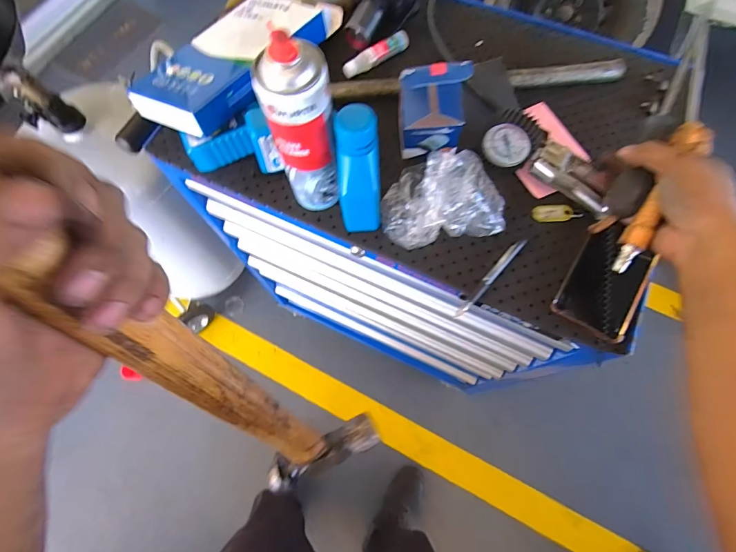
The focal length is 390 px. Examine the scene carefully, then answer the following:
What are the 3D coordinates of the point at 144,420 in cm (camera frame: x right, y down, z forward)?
(-75.1, 48.6, 130.7)

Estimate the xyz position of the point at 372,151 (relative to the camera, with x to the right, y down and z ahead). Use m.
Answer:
(0.005, -0.131, 0.409)

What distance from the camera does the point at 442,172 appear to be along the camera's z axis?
0.42 metres

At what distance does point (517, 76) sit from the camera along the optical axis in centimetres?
54.0

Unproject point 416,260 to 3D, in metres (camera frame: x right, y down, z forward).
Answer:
(0.060, -0.019, 0.479)

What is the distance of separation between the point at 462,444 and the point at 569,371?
46.4 cm

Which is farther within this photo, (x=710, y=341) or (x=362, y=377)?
(x=362, y=377)

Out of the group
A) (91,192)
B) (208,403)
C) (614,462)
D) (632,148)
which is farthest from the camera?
(614,462)

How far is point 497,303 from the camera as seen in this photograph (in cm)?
45.4

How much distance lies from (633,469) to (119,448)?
5.093 feet

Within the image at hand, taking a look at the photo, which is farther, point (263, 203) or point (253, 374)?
point (253, 374)

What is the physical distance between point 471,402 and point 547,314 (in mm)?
1050

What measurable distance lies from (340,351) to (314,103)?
1.18m

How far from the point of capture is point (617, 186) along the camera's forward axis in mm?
389

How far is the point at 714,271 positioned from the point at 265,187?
0.48 metres

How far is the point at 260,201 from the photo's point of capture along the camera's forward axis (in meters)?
0.52

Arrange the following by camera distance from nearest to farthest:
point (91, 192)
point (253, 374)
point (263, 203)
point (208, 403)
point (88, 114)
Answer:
point (91, 192), point (208, 403), point (263, 203), point (88, 114), point (253, 374)

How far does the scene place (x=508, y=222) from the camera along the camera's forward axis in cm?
49.5

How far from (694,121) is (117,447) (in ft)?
5.23

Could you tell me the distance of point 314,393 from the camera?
1.39 metres

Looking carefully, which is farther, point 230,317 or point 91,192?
point 230,317

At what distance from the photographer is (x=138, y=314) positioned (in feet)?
0.57

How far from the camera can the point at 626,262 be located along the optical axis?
1.243 ft
